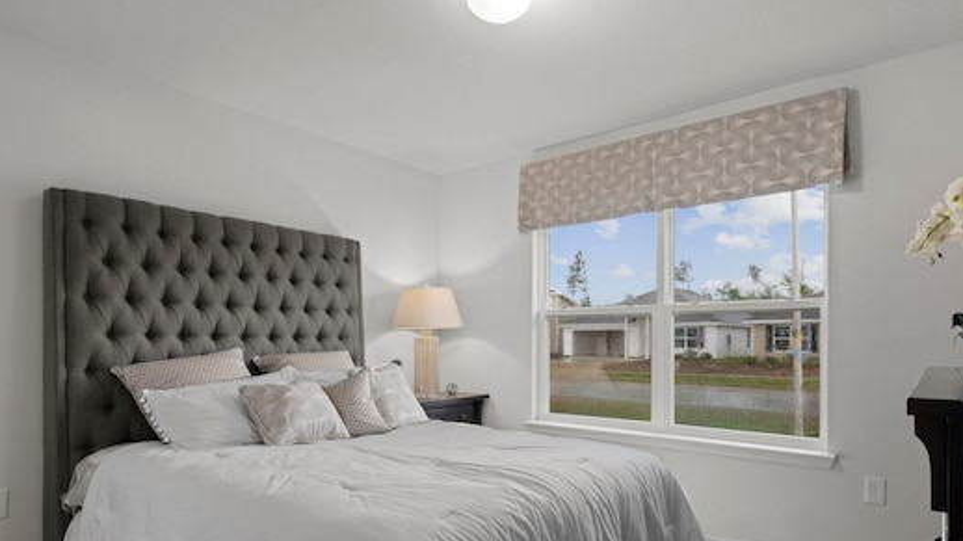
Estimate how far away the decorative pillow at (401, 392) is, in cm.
298.0
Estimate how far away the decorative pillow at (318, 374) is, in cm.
289.6
